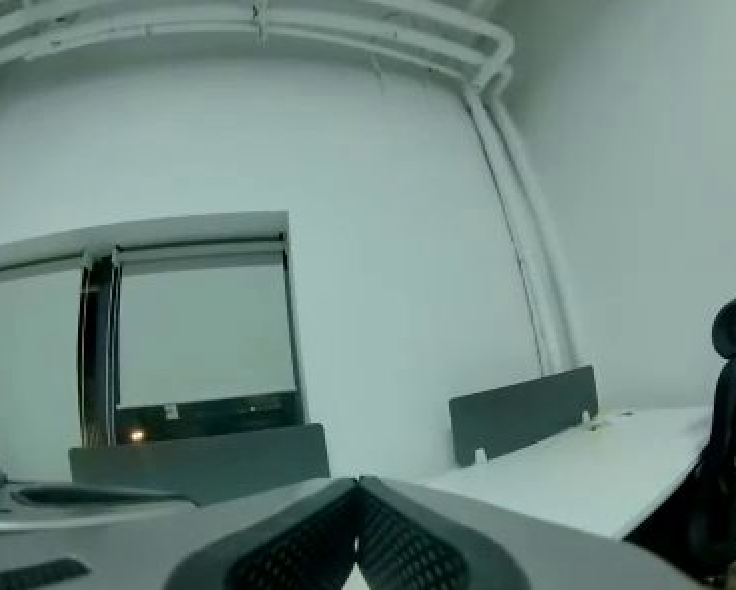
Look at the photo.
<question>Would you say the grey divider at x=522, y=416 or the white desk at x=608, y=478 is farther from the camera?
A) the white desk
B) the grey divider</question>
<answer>B)</answer>
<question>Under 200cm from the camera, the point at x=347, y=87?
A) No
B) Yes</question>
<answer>B)</answer>
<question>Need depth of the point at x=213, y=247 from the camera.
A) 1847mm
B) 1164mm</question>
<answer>B)</answer>
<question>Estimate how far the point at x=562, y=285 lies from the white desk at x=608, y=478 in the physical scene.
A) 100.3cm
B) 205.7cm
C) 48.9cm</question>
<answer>A)</answer>
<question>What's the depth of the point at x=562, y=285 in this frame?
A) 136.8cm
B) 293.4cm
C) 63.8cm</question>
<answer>A)</answer>
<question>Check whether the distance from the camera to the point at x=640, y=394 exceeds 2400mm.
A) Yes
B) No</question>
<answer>B)</answer>
